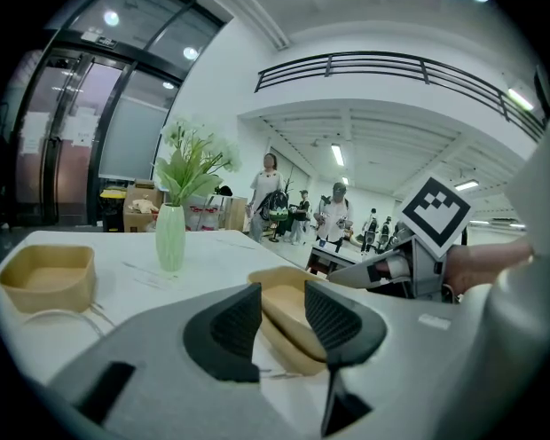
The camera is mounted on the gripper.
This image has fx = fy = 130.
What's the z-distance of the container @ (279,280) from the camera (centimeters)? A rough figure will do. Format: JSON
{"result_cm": 25}

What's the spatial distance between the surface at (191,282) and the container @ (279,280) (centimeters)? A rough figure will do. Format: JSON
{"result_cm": 17}

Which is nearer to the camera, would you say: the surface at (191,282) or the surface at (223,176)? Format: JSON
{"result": "surface at (191,282)"}

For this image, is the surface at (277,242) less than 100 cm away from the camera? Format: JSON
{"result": false}

